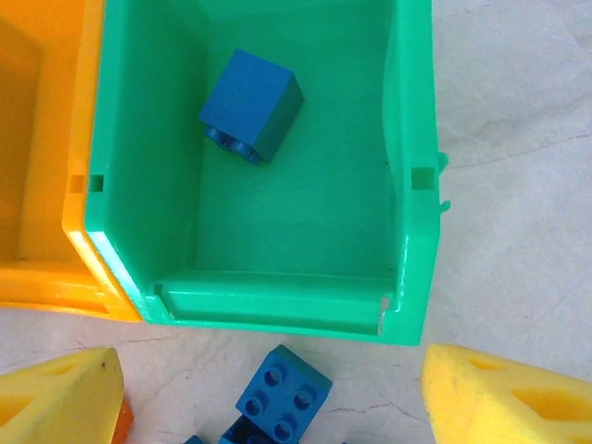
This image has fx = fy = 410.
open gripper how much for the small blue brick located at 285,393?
0.031 m.
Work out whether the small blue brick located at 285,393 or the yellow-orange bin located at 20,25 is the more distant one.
The yellow-orange bin.
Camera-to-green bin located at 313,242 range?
0.202 m.
